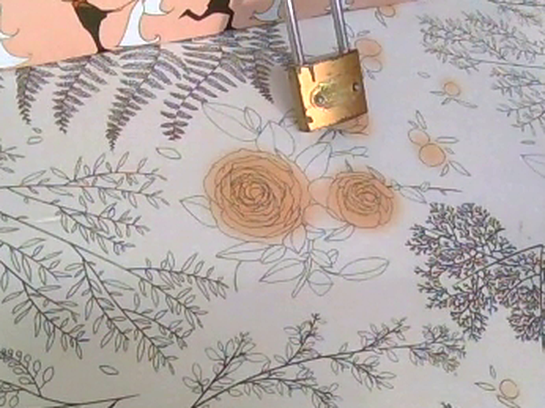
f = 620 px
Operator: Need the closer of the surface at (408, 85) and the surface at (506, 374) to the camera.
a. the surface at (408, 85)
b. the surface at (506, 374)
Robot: b
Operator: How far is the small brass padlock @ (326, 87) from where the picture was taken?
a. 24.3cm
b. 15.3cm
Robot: a
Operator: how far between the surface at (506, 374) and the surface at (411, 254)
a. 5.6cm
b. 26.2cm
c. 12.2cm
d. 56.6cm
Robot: a
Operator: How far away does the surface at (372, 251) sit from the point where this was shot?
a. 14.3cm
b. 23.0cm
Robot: b
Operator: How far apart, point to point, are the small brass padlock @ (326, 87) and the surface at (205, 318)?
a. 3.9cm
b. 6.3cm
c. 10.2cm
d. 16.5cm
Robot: c
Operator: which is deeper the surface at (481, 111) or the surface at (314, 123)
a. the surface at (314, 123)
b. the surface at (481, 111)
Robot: b
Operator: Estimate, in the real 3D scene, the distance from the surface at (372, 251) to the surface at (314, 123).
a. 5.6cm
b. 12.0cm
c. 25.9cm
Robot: a
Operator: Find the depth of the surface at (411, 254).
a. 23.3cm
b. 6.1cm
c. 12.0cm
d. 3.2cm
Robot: a
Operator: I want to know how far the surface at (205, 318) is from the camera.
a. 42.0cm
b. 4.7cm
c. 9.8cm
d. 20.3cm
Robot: d
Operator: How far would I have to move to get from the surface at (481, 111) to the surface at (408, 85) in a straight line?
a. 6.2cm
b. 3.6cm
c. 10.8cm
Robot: b
